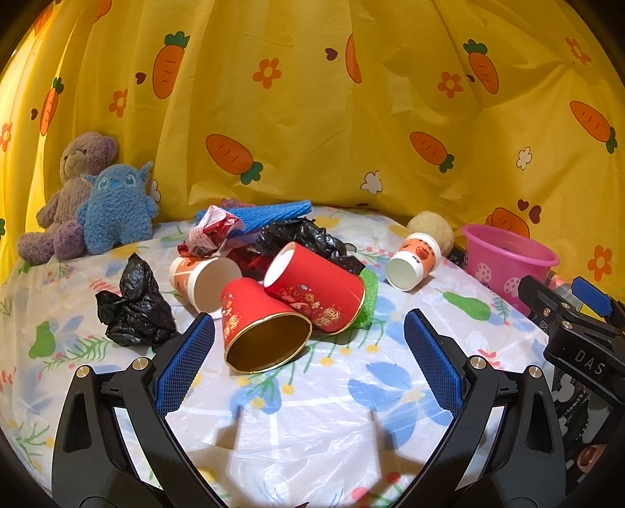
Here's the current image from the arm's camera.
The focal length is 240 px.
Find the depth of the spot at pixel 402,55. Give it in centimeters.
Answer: 45.5 cm.
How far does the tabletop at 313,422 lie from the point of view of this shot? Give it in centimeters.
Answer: 14.9 cm.
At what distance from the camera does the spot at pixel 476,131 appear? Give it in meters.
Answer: 0.540 m.
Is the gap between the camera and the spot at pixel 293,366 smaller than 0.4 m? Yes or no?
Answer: Yes.
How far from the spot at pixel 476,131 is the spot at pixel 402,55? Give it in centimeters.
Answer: 32.6 cm.
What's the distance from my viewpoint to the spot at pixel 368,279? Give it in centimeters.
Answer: 30.7 cm.
